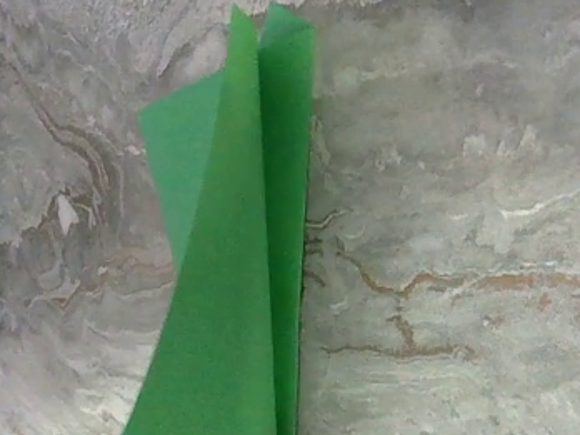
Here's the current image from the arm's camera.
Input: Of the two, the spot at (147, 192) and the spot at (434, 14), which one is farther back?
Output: The spot at (147, 192)
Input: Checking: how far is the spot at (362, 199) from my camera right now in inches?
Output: Approximately 6.2in
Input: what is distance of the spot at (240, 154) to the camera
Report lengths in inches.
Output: Approximately 6.2in
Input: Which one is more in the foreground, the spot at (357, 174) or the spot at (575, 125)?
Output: The spot at (575, 125)
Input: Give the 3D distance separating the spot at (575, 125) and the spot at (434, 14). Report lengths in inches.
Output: Approximately 1.5in
